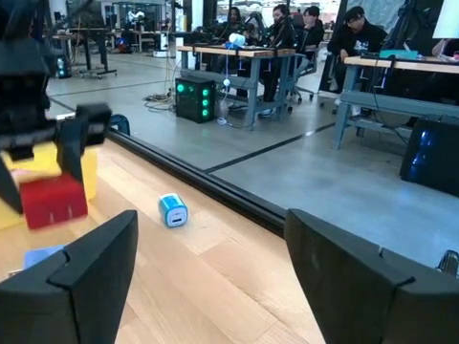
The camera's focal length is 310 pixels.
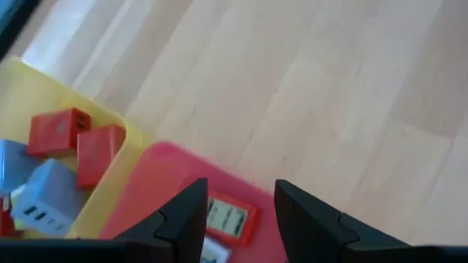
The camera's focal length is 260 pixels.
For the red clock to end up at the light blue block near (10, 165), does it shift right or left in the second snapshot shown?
Left.
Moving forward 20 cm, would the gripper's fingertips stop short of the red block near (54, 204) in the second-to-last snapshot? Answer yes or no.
No.
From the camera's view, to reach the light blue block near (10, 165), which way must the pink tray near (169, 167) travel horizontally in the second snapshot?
Left.
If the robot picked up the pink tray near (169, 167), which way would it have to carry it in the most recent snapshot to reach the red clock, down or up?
Down.
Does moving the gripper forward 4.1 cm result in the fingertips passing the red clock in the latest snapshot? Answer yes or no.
No.
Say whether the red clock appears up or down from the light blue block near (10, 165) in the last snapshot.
Down.
